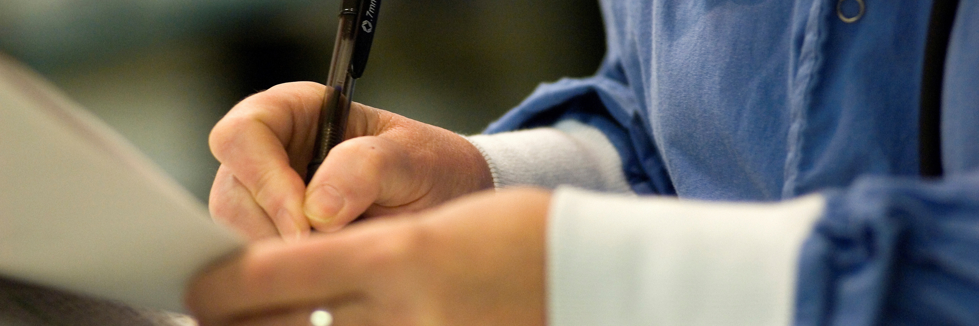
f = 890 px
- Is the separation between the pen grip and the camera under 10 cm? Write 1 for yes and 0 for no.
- 0
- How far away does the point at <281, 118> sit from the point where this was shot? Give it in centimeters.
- 31.2 cm, roughly.
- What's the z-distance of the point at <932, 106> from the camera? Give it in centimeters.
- 24.1 cm or so.
